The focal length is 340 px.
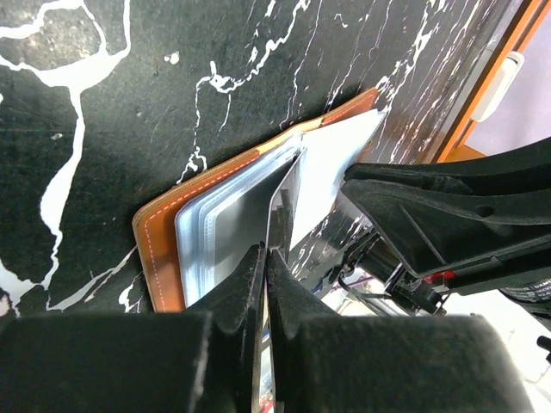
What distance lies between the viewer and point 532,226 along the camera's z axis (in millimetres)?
176

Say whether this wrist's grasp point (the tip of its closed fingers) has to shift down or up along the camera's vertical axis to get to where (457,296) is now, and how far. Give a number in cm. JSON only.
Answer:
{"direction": "down", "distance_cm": 10.7}

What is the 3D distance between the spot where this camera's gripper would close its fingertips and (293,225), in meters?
0.05

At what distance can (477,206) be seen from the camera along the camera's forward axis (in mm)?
185

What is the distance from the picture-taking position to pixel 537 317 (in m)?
0.23

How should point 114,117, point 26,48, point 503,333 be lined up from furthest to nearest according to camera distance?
1. point 503,333
2. point 114,117
3. point 26,48

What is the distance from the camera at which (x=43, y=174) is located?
0.261ft

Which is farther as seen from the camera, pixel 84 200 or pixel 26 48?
pixel 84 200

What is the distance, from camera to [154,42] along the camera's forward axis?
82 millimetres

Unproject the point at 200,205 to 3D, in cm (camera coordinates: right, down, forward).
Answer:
(-2.4, -0.1, 11.9)

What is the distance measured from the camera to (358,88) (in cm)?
19.1

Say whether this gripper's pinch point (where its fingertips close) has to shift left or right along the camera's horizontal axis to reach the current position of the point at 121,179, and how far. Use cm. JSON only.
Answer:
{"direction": "left", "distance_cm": 4.1}

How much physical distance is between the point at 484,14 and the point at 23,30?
38.7 cm

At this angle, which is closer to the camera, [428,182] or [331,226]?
[428,182]

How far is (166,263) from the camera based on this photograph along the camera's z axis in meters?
0.13

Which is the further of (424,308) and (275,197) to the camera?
(424,308)

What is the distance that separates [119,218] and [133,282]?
0.120 feet

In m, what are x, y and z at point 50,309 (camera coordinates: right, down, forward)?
(-0.070, 0.032, 0.106)

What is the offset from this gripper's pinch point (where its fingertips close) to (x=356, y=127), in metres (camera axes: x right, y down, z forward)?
(0.052, -0.066, 0.045)

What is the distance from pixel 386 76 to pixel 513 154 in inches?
3.54

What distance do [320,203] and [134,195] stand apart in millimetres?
142

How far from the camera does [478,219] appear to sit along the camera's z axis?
183 millimetres

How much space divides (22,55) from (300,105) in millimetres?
110

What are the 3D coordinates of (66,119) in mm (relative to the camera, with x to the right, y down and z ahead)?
(-46, -21, 77)

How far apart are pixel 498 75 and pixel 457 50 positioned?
218 mm

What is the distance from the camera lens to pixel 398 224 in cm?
22.2

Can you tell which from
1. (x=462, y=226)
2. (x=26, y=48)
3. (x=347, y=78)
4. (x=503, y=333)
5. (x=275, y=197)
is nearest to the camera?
(x=26, y=48)
